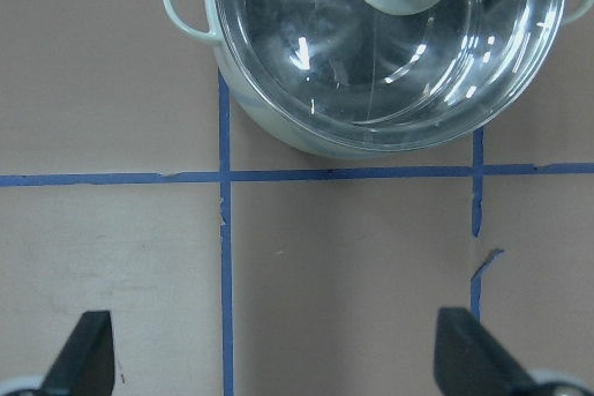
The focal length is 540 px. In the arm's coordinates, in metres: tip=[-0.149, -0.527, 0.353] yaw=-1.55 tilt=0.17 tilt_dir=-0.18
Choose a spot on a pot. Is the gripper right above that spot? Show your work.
Pot: at (369, 36)
Where the gripper would land: (242, 219)
Gap right in the image ≈ 0.092 m
Gap up in the image ≈ 0.143 m
Image right, in the arm's axes = (cos(yaw), sin(yaw)) = (cos(-1.55), sin(-1.55)) = (0.021, -1.000)
Image up, in the arm's axes = (-sin(yaw), cos(yaw)) = (1.000, 0.021)
Move = gap right * image right + gap up * image up = 0.092 * (0.021, -1.000) + 0.143 * (1.000, 0.021) = (0.145, -0.089) m
Goal = tip + move = (-0.149, -0.527) + (0.145, -0.089) = (-0.004, -0.616) m
Length of the move = sqrt(0.145^2 + (-0.089)^2) = 0.170 m
Lined up (within 0.02 m)? 0.170 >= 0.02, so no
